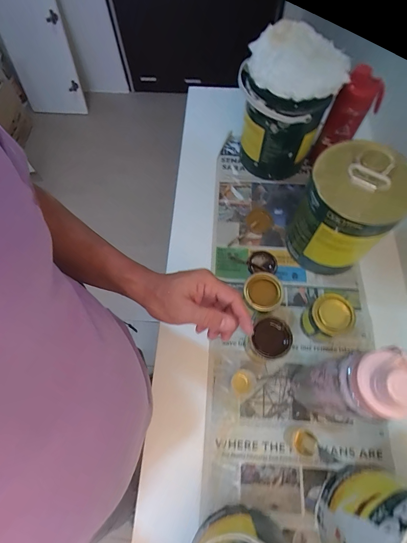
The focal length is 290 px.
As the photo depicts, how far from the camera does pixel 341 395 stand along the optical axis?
1.109 feet

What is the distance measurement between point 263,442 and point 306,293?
283mm

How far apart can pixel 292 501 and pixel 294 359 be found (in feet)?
0.71

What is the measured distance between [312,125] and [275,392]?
1.620 feet

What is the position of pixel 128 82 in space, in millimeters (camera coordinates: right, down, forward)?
(-413, -1044, 1602)

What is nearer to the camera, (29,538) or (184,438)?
(29,538)

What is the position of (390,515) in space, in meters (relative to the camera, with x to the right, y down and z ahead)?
(0.205, 0.267, 0.318)

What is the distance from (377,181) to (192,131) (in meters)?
0.71

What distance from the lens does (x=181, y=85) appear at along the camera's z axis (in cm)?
137.1

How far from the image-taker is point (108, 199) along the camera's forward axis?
188.4 centimetres

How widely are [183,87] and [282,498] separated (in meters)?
1.54

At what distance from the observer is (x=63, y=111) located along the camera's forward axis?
5.286 ft

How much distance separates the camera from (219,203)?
2.188 feet

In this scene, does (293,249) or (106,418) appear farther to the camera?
(293,249)

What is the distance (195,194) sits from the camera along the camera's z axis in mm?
1073

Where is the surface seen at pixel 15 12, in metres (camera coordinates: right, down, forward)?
(-0.858, -1.180, 1.324)

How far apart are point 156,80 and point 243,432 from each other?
1633 millimetres

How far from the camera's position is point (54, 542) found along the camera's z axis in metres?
0.26

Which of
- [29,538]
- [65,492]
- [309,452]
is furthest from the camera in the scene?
[309,452]

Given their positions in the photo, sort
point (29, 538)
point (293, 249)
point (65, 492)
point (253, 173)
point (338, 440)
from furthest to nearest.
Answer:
point (253, 173), point (293, 249), point (338, 440), point (65, 492), point (29, 538)

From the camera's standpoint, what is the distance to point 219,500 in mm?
461

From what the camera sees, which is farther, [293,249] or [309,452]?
[293,249]

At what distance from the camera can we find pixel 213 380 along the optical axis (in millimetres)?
533
